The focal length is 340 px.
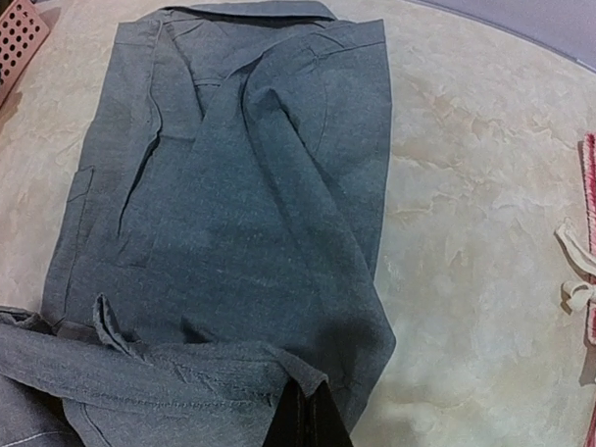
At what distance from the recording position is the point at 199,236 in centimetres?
20.4

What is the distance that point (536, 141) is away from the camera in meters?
0.234

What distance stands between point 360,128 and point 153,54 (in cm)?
19.7

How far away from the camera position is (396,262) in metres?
0.220

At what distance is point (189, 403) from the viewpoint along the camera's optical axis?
0.108 m

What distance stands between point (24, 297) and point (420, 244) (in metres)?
0.344

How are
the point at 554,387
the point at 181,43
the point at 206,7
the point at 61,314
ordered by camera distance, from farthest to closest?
the point at 206,7, the point at 181,43, the point at 61,314, the point at 554,387

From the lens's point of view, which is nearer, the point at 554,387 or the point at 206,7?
the point at 554,387

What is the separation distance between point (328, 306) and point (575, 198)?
0.233 m

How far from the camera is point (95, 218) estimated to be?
0.233 meters

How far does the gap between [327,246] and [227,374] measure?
10.9 centimetres

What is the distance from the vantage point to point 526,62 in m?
0.257

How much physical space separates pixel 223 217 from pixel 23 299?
0.227 meters

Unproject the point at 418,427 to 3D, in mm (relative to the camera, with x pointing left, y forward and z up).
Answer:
(-81, 189, -140)

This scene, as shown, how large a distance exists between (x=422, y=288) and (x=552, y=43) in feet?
1.075

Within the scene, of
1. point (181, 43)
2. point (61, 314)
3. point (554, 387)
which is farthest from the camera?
point (181, 43)

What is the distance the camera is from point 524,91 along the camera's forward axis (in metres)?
0.248

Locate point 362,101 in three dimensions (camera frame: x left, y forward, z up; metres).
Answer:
(-0.049, 0.243, 0.094)

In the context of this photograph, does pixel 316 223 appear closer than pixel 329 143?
Yes

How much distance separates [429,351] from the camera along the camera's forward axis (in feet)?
0.665

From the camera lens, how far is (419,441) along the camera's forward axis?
0.611 feet

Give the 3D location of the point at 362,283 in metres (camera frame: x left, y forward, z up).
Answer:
(-0.037, 0.189, -0.035)

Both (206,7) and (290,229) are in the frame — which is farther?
(206,7)
